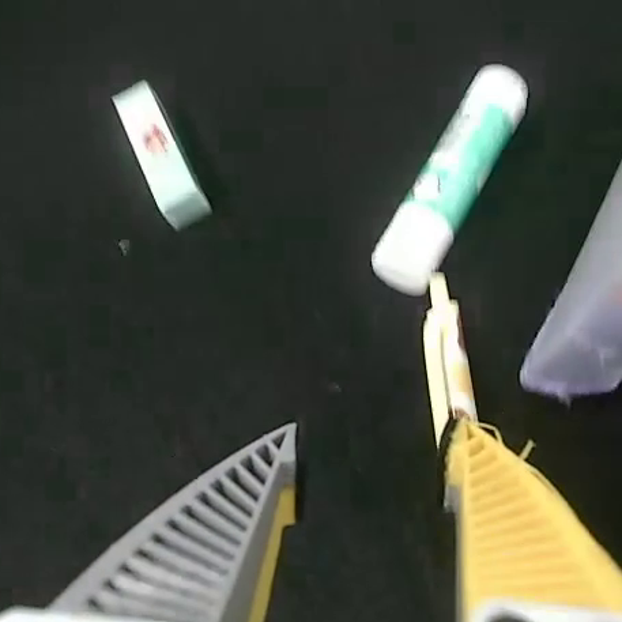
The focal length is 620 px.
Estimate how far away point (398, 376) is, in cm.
21.3
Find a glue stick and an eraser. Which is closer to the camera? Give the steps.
Glue stick: at (414, 244), depth ≈ 21.5 cm
Eraser: at (176, 191), depth ≈ 24.3 cm
Compare the depths: 21.5 < 24.3
Closer to the camera: glue stick
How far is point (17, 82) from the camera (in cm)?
29.8
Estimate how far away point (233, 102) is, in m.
0.267
